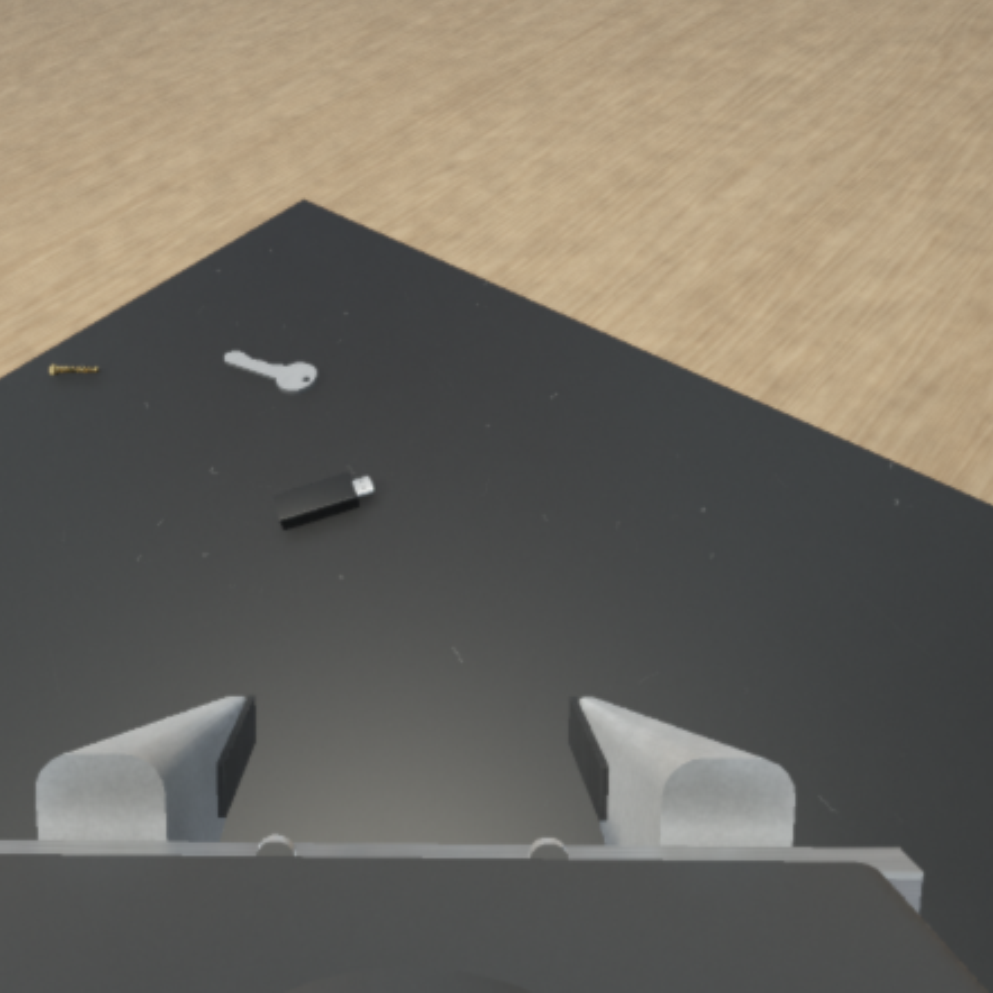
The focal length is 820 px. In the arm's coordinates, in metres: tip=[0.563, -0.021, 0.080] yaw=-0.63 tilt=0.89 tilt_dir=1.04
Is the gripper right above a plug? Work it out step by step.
Plug: at (320, 499)
Spot straight below the gripper: (450, 864)
Offset right in the image: about -0.045 m
Offset up in the image: about 0.130 m
Image right, in the arm's axes = (cos(yaw), sin(yaw)) = (cos(-0.63), sin(-0.63)) = (0.808, -0.589)
Image up, in the arm's axes = (-sin(yaw), cos(yaw)) = (0.589, 0.808)
Move = offset right * image right + offset up * image up = -0.045 * (0.808, -0.589) + 0.130 * (0.589, 0.808) = (0.040, 0.132) m
Goal = tip + move = (0.563, -0.021) + (0.040, 0.132) = (0.603, 0.111) m
Distance to move = sqrt(0.040^2 + 0.132^2) = 0.138 m
Lined up (within 0.02 m)? 0.138 >= 0.02, so no
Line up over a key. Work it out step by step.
Key: at (284, 376)
Spot straight below the gripper: (450, 864)
Offset right in the image: about -0.069 m
Offset up in the image: about 0.211 m
Image right, in the arm's axes = (cos(yaw), sin(yaw)) = (cos(-0.63), sin(-0.63)) = (0.808, -0.589)
Image up, in the arm's axes = (-sin(yaw), cos(yaw)) = (0.589, 0.808)
Move = offset right * image right + offset up * image up = -0.069 * (0.808, -0.589) + 0.211 * (0.589, 0.808) = (0.069, 0.211) m
Goal = tip + move = (0.563, -0.021) + (0.069, 0.211) = (0.632, 0.190) m
Distance to move = sqrt(0.069^2 + 0.211^2) = 0.222 m
Lined up to begin with (within 0.02 m)? 0.222 >= 0.02, so no
